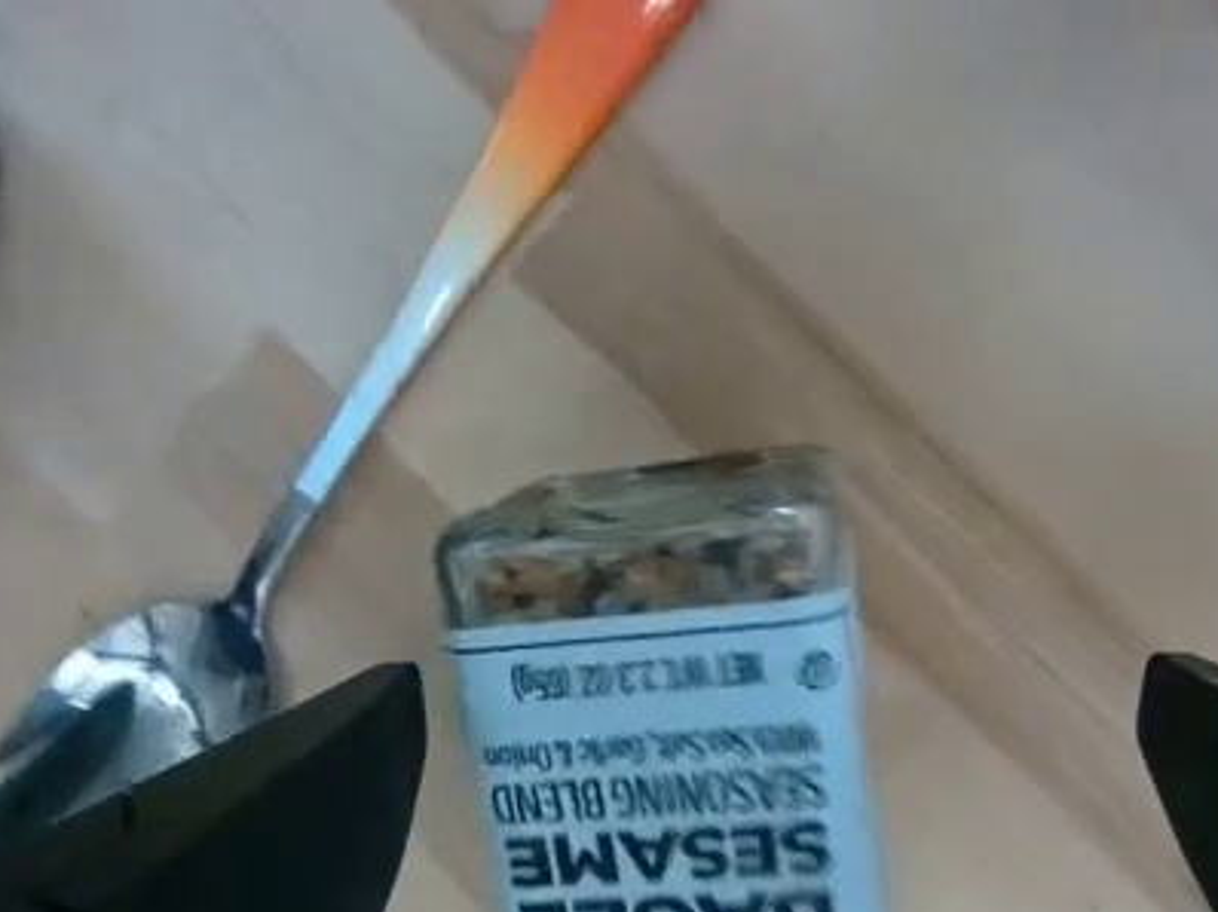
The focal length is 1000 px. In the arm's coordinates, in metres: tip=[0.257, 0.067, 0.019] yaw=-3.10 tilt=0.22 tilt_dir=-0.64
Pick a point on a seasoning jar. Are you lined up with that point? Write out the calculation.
Seasoning jar: pixel (647, 586)
Going straight down, the gripper lands at: (810, 713)
Gap right in the picture ≈ -0.015 m
Gap up in the picture ≈ 0.017 m
Picture right, in the arm's axes = (cos(yaw), sin(yaw)) = (cos(-3.10), sin(-3.10)) = (-0.999, -0.042)
Picture up, in the arm's axes = (-sin(yaw), cos(yaw)) = (0.042, -0.999)
Move = gap right · picture right + gap up · picture up = -0.015 · (-0.999, -0.042) + 0.017 · (0.042, -0.999) = (0.016, -0.016) m
Goal = tip + move = (0.257, 0.067) + (0.016, -0.016) = (0.273, 0.051) m
Distance to move = √(0.016² + (-0.016)²) = 0.023 m
Lined up (within 0.02 m)? 0.023 ≥ 0.02, so no
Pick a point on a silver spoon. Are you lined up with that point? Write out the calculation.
Silver spoon: pixel (157, 690)
Going straight down, the gripper lands at: (810, 713)
Gap right in the picture ≈ -0.092 m
Gap up in the picture ≈ -0.009 m (as if seen from straight overhead; perspective puts the point's pixel above the landing spot)
Picture right, in the arm's axes = (cos(yaw), sin(yaw)) = (cos(-3.10), sin(-3.10)) = (-0.999, -0.042)
Picture up, in the arm's axes = (-sin(yaw), cos(yaw)) = (0.042, -0.999)
Move = gap right · picture right + gap up · picture up = -0.092 · (-0.999, -0.042) + (-0.009) · (0.042, -0.999) = (0.092, 0.013) m
Goal = tip + move = (0.257, 0.067) + (0.092, 0.013) = (0.349, 0.080) m
Distance to move = √(0.092² + 0.013²) = 0.093 m
Lined up (within 0.02 m)? 0.093 ≥ 0.02, so no
